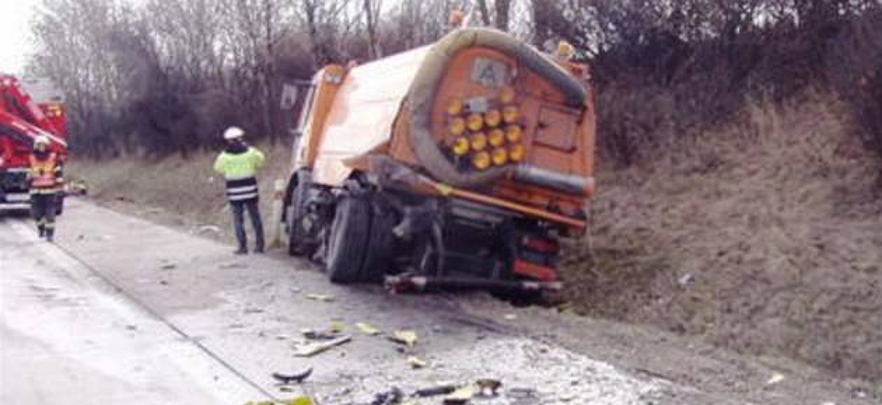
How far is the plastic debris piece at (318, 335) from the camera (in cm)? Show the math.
Endpoints: (301, 332), (339, 336)
Actual span ≈ 28.9 cm
Span in pixels = √((339 − 301)² + (336 − 332)²) = 38 px
Focal length ≈ 1050 px
Distance from the camera = focal length × actual span / span in pixels = 1050 × 28.9 / 38 = 798.6 cm
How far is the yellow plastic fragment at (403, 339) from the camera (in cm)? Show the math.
Endpoints: (392, 332), (417, 341)
Actual span ≈ 19.3 cm
Span in pixels = √((417 − 392)² + (341 − 332)²) = 27 px
Distance from the camera = focal length × actual span / span in pixels = 1050 × 19.3 / 27 = 750.6 cm
